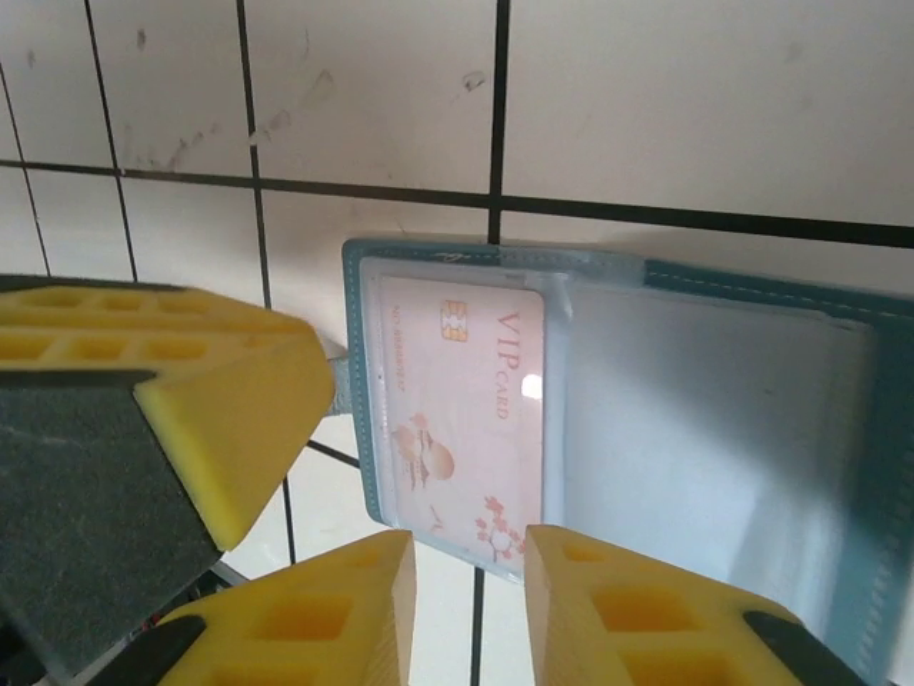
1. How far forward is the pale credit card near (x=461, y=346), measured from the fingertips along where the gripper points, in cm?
7.7
